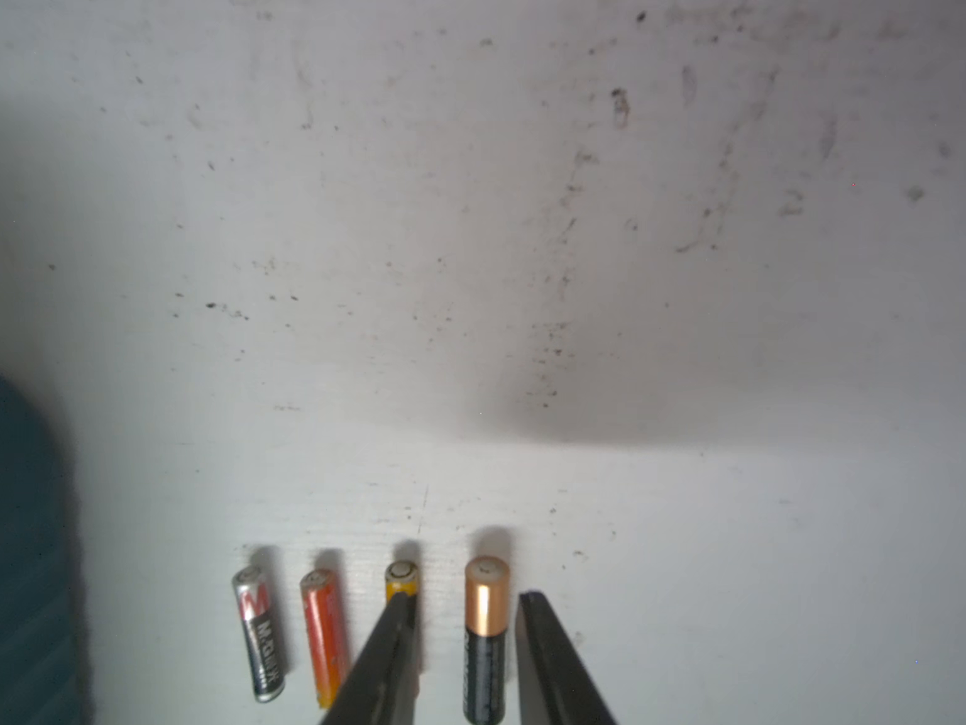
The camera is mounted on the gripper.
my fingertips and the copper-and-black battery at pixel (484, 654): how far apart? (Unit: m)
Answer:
0.045 m, roughly.
